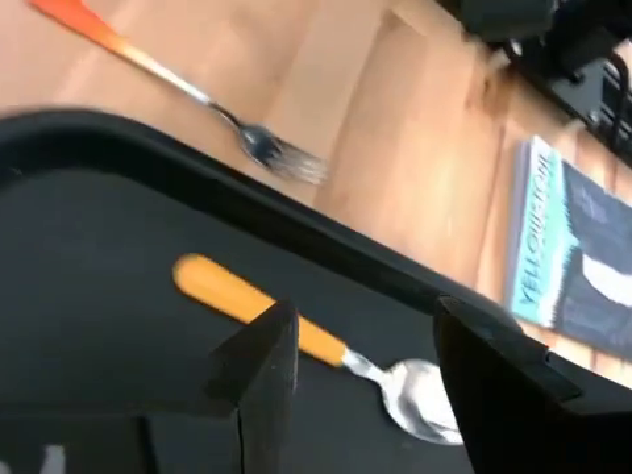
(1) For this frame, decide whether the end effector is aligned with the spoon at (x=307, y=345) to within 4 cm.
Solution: No
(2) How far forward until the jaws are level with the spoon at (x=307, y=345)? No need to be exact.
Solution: Close to 0.09 m.
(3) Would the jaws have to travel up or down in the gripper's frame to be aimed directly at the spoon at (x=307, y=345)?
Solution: The gripper should go down.
